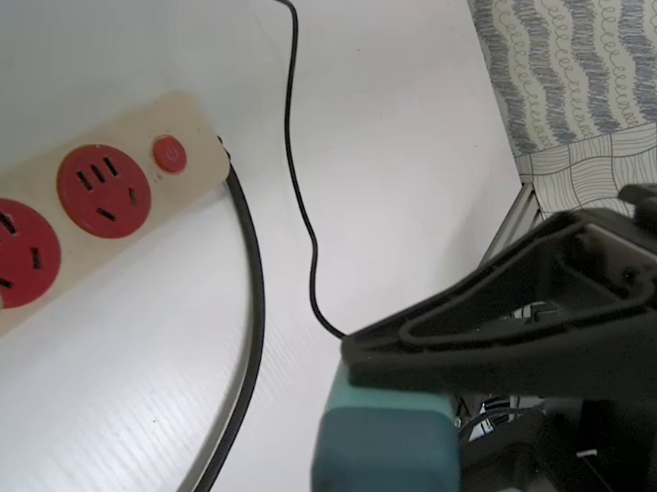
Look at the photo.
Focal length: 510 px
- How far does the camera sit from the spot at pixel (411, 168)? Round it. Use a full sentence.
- The spot at pixel (411, 168) lies at roughly 44 centimetres from the camera.
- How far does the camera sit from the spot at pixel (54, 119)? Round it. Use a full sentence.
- The spot at pixel (54, 119) lies at roughly 24 centimetres from the camera.
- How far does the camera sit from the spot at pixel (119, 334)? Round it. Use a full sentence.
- The spot at pixel (119, 334) lies at roughly 25 centimetres from the camera.
